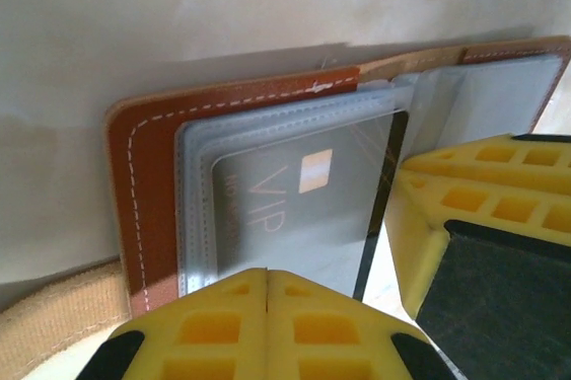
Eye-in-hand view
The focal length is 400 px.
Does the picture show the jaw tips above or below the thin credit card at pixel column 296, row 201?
below
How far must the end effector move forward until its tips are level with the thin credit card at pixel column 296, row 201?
1.4 cm
